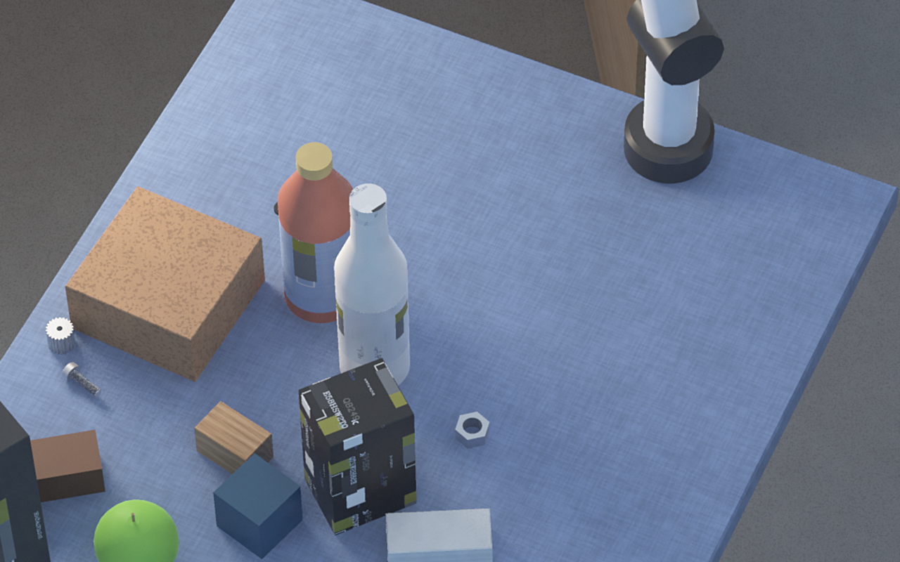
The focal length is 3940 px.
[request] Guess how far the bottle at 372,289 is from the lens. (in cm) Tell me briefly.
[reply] In this image, the depth of the bottle at 372,289 is roughly 322 cm.
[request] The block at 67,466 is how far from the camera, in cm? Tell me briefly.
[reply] The block at 67,466 sits 325 cm from the camera.
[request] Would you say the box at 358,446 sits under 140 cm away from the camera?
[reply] Nope
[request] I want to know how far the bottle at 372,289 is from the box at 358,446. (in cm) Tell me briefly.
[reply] The box at 358,446 lies at a distance from the bottle at 372,289 of about 14 cm.
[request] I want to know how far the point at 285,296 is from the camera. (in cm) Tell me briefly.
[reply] In camera coordinates, the point at 285,296 has a depth of 338 cm.
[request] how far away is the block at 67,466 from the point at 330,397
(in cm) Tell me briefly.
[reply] Straight-line distance, the point at 330,397 to the block at 67,466: 24 cm.
